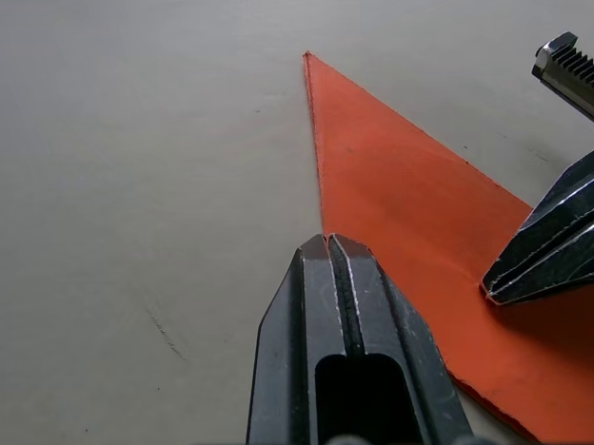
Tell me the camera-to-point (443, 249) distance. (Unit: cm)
11.0 cm.

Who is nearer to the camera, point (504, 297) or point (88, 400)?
Point (88, 400).

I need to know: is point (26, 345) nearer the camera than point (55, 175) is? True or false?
True.

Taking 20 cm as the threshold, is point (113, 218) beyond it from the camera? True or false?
False.

